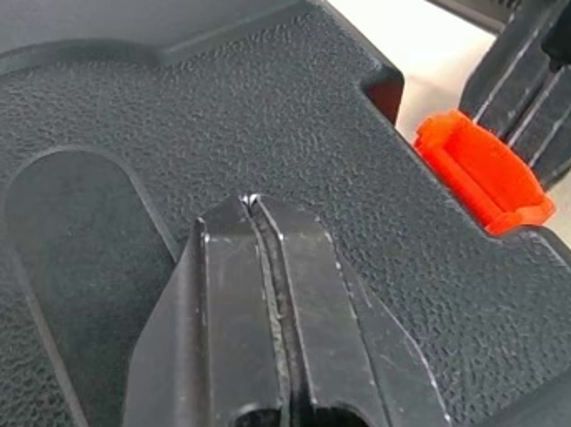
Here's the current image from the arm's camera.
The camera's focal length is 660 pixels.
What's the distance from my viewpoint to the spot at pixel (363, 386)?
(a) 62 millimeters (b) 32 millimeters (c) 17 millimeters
a
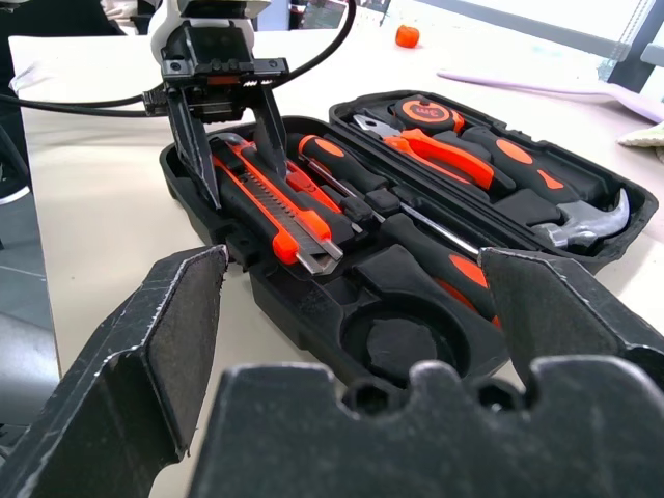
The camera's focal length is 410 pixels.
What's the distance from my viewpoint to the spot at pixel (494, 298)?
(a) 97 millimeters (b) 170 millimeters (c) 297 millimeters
a
